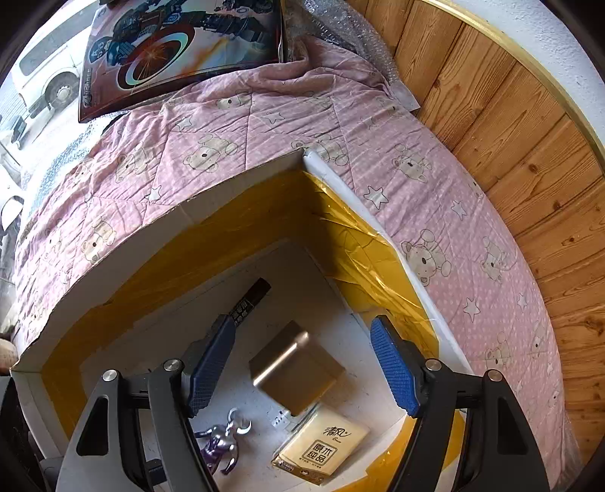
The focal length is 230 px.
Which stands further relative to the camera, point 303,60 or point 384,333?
point 303,60

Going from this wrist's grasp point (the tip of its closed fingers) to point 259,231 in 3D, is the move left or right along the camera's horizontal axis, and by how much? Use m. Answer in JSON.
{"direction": "left", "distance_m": 0.032}

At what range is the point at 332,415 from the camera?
155mm

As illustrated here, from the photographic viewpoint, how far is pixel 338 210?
121 mm

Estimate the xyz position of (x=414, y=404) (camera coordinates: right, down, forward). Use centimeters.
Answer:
(3.8, 5.0, 6.1)

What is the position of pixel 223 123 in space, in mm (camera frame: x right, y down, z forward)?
(-107, -179, 266)

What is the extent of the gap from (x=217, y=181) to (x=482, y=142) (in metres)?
0.380

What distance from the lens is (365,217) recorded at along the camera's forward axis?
10.5 centimetres

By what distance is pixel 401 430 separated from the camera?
0.516ft

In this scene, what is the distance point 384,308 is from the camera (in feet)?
0.438

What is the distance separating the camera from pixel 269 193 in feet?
0.431

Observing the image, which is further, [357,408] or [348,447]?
[357,408]

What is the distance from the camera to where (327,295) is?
209 millimetres

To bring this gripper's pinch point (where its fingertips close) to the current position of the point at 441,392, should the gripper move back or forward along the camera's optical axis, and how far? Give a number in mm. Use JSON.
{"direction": "back", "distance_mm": 72}

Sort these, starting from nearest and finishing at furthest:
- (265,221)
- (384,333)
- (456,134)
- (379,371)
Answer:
(384,333), (265,221), (379,371), (456,134)

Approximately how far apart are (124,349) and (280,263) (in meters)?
0.188

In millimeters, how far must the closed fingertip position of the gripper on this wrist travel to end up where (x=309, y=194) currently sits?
74

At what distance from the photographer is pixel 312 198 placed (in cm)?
13.8

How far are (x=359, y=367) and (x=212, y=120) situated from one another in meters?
0.348

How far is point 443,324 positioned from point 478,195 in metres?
0.302

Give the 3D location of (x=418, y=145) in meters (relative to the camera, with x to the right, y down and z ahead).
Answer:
(0.171, -0.164, 0.285)

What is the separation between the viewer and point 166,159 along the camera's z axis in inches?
9.66

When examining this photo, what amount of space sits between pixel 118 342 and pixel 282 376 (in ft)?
0.560

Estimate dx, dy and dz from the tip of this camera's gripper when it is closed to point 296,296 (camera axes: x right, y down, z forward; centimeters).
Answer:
(-0.6, 0.0, 7.8)

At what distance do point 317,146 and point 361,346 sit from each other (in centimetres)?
22.8

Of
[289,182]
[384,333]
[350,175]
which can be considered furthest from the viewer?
[350,175]
